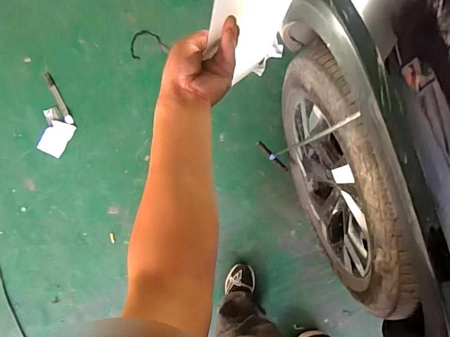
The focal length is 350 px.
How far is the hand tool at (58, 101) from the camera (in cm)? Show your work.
Opposite edges: (45, 72), (70, 124)
Actual size across the view ≈ 24.1 cm
Size in pixels = √((70 - 45)² + (124 - 72)²) = 58 px
Depth = focal length × actual size / size in pixels = 350 × 24.1 / 58 = 145.4 cm
